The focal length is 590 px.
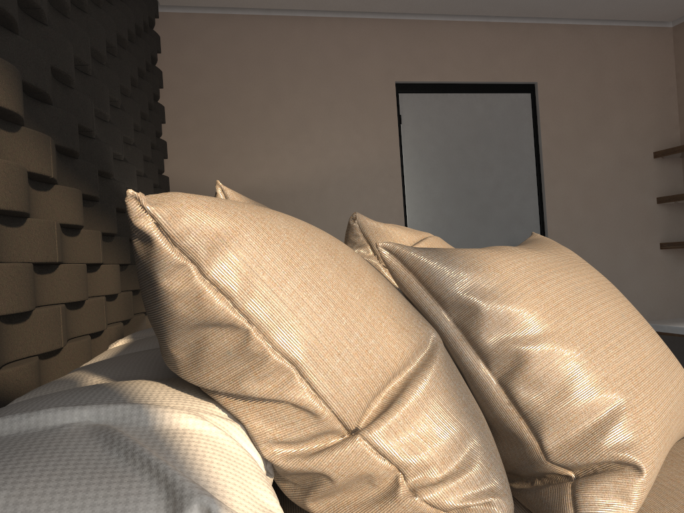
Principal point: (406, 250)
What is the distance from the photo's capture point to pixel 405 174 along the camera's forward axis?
3851mm

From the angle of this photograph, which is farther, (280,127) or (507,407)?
(280,127)

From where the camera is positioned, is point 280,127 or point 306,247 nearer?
point 306,247

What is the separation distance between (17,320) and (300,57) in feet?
9.19

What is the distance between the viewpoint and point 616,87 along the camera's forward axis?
416 cm

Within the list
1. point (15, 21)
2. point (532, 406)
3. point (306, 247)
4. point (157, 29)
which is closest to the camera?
point (306, 247)

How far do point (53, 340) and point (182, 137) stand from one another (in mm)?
2389

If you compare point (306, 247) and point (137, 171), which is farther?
point (137, 171)

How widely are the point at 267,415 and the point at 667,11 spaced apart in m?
4.23

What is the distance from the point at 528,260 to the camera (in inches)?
33.9

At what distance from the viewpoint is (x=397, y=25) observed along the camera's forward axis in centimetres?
381

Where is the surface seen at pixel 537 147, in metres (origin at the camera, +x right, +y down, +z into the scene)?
(0.90, -0.71, 4.06)

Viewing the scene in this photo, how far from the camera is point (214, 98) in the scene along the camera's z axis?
354cm

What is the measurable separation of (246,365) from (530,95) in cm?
377

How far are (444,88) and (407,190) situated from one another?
0.73m

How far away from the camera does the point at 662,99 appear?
425 cm

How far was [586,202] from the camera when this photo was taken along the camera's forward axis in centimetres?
409

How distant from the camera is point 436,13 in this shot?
3767 millimetres

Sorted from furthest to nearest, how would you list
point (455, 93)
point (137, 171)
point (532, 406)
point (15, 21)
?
point (455, 93)
point (137, 171)
point (15, 21)
point (532, 406)

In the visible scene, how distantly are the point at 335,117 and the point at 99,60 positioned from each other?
1.81 meters

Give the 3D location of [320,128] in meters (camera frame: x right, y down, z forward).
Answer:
(-0.54, -0.76, 3.68)

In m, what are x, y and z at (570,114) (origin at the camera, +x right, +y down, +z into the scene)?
(1.14, -0.94, 4.08)

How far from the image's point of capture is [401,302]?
78cm
